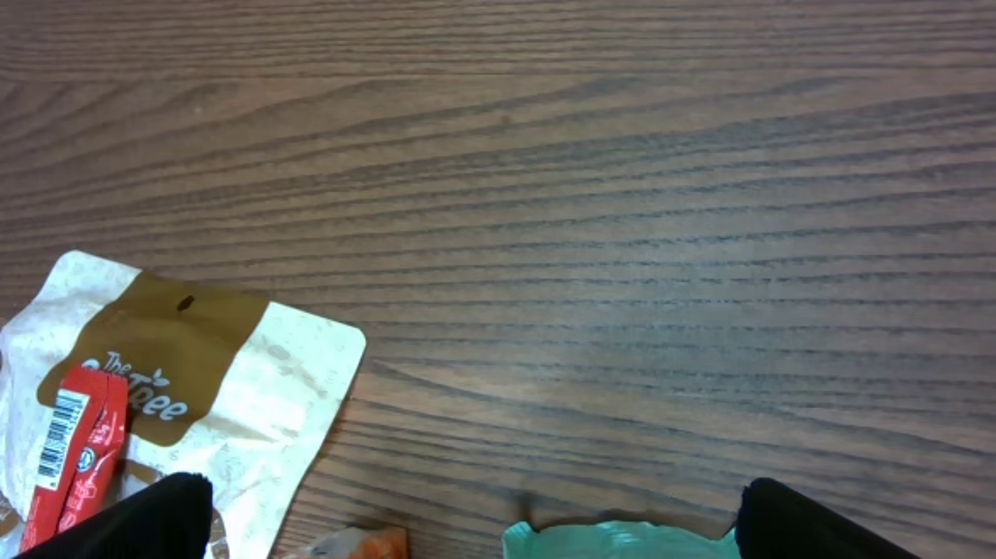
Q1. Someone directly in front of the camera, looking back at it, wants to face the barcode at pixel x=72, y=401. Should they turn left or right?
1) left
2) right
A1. 2

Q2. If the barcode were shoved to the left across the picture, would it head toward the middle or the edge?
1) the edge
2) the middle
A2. 1

